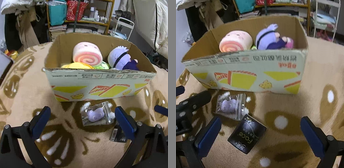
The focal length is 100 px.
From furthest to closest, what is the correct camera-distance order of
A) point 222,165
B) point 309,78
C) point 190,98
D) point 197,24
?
point 197,24 > point 309,78 > point 222,165 > point 190,98

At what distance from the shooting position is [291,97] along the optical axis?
195 millimetres

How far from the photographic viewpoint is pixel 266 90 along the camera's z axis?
19.7cm

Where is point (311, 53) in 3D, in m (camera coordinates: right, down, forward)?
(0.150, -0.091, 0.251)

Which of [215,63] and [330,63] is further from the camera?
[330,63]

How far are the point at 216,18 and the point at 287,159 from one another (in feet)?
3.732

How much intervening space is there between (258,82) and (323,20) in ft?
2.511

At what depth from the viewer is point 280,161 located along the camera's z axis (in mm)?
134

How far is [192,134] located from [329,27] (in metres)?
0.958

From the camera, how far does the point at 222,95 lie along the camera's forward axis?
0.758 ft

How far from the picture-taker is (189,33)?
0.799 m

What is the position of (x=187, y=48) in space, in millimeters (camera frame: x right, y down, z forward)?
(-873, -446, 894)

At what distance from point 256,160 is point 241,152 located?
0.033 metres

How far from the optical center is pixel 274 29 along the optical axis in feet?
0.579

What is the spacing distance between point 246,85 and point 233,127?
0.298ft

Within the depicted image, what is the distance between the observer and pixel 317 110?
16.8cm

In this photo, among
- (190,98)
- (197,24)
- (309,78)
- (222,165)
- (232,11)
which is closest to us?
(190,98)

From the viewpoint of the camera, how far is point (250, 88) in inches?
7.85

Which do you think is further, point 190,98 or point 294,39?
point 294,39

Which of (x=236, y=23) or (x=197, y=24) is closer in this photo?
(x=236, y=23)

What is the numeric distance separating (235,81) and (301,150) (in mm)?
181

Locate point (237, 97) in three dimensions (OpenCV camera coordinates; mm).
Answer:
(-50, 30, 214)

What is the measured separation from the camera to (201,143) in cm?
5.9
